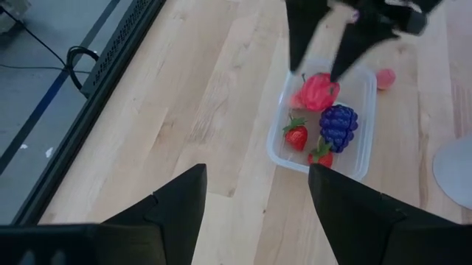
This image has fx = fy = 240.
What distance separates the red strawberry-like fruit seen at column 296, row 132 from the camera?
around 328 millimeters
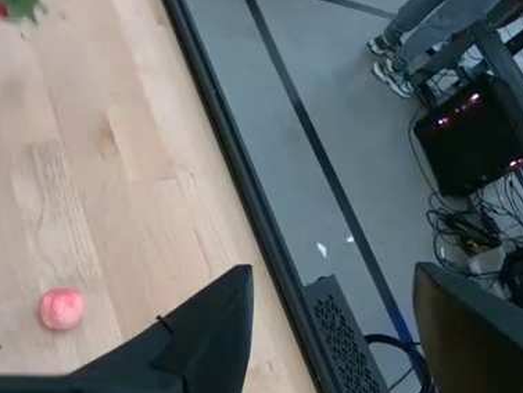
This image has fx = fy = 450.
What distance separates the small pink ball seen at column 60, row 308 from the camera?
around 314 millimeters
